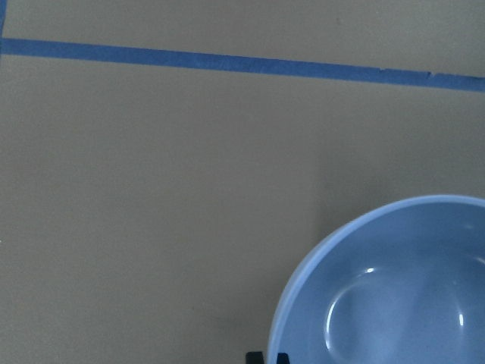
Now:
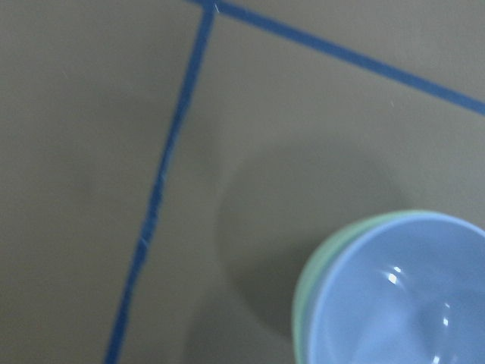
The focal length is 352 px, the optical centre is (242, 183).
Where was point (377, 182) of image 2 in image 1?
out of view
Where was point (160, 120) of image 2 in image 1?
out of view
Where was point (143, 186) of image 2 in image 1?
out of view
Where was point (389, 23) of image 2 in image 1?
out of view
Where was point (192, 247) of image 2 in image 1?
out of view
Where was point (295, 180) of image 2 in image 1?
out of view
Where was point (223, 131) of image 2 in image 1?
out of view
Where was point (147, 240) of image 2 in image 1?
out of view
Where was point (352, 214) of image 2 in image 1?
out of view
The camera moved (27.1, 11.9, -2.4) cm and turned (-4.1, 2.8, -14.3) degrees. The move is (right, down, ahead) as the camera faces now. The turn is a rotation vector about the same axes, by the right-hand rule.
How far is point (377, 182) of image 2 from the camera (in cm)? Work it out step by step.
Match in image 1: out of view, so can't triangulate
Depth by eye ≈ 27.8 cm
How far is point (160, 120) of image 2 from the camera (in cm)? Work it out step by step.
Match in image 1: out of view, so can't triangulate
Depth by eye ≈ 25.8 cm
